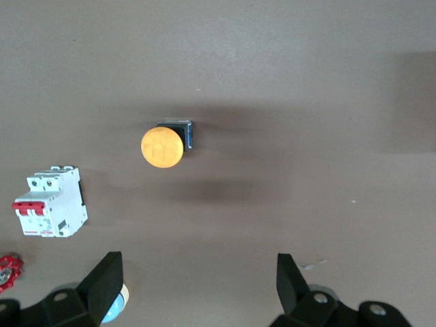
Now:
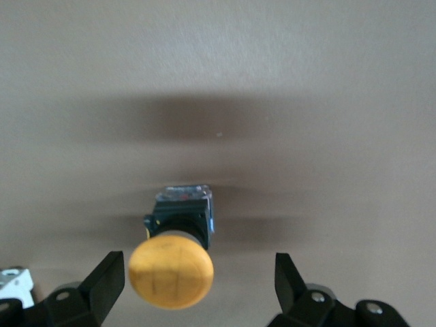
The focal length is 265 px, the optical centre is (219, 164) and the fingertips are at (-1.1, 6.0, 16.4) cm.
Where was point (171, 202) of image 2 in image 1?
[166, 123]
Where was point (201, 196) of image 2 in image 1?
[184, 123]
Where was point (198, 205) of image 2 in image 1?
[181, 125]
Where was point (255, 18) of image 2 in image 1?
[222, 22]
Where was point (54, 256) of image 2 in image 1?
[94, 161]
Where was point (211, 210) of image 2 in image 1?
[189, 133]
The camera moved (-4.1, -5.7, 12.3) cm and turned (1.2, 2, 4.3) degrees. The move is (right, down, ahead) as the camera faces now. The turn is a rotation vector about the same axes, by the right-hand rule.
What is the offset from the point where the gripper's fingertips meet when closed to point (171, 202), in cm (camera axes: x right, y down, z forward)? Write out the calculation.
Same point in image 1: (166, 123)
Lens distortion: small
Corrected for the turn = (166, 123) rotated by (-1.2, -2, -4.3) degrees = (154, 133)
Disparity in y = 133 - 202 = -69 px
Pixels from centre = 133 - 164 = -31 px
Depth = (focal length * move down - pixels from centre * move ahead) / disparity = (265 * (-5.7) - (-31) * 12.3) / (-69) = (-1510.5 - (-381.3)) / (-69) = -1129.2 / (-69) = 16.4 cm
Right of the camera = (x - centre x) * depth / focal length = (171 - 219) * 16.4 / 265 = -3.0 cm
Down from the camera = (y - centre y) * depth / focal length = (202 - 164) * 16.4 / 265 = 2.4 cm
From the fingertips = (right, down, depth) - fingertips = (-3.0, 2.4, 16.4) - (-1.1, 6.0, 16.4) = (-1.9, -3.6, 0.0) cm
Between the fingers? no
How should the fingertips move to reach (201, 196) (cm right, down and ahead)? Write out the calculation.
Same point in image 1: (184, 123)
Lens distortion: small
Corrected for the turn = (184, 123) rotated by (-1.2, -2, -4.3) degrees = (172, 132)
Disparity in y = 132 - 196 = -64 px
Pixels from centre = 132 - 164 = -32 px
Depth = (focal length * move down - pixels from centre * move ahead) / disparity = (265 * (-5.7) - (-32) * 12.3) / (-64) = (-1510.5 - (-393.6)) / (-64) = -1116.9 / (-64) = 17.5 cm
Right of the camera = (x - centre x) * depth / focal length = (201 - 219) * 17.5 / 265 = -1.2 cm
Down from the camera = (y - centre y) * depth / focal length = (196 - 164) * 17.5 / 265 = 2.1 cm
From the fingertips = (right, down, depth) - fingertips = (-1.2, 2.1, 17.5) - (-1.1, 6.0, 16.4) = (-0.1, -3.9, 1.1) cm
Between the fingers? no
